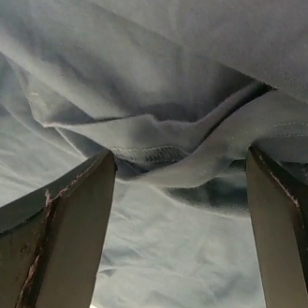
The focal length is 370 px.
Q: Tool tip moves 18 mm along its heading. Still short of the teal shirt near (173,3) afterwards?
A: yes
